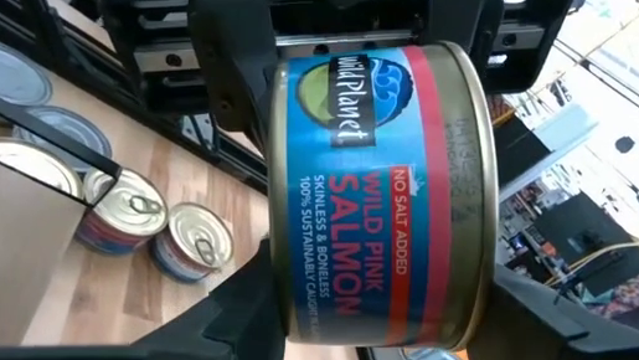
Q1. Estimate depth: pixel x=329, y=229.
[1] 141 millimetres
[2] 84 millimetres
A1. [2] 84 millimetres

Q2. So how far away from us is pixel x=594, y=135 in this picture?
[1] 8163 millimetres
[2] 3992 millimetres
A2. [2] 3992 millimetres

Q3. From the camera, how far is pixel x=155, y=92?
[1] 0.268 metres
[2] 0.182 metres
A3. [2] 0.182 metres

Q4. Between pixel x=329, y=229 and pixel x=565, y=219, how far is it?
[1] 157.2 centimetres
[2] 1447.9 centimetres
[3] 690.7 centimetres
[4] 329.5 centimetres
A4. [4] 329.5 centimetres

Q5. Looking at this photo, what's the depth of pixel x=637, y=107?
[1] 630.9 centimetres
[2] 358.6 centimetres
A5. [2] 358.6 centimetres

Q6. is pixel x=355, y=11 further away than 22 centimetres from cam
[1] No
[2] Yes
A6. [1] No

